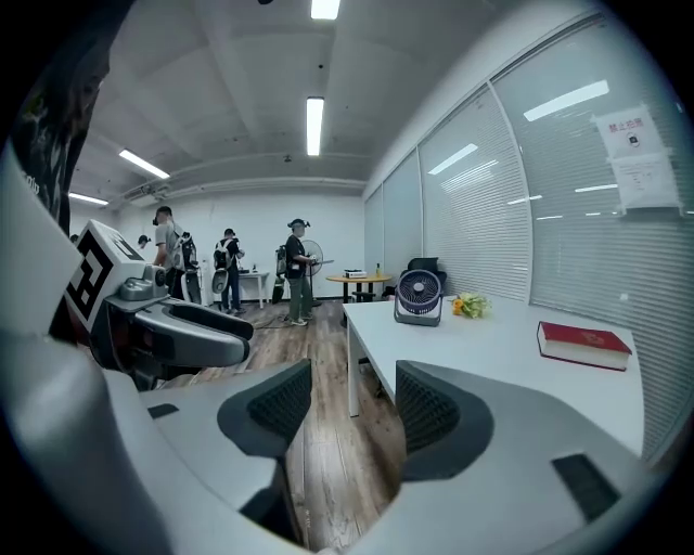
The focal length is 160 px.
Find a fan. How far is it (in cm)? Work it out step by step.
Pixel: (418, 289)
Edge pixels: (394, 296), (441, 299)
Span in pixels = √((441 - 394)² + (299 - 296)²) = 47 px
True span ≈ 16.0 cm
Distance from the camera = focal length × true span / span in pixels = 160 × 16.0 / 47 = 54.5 cm
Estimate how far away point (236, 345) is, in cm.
11.0
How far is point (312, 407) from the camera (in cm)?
100.5
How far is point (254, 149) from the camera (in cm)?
287.7
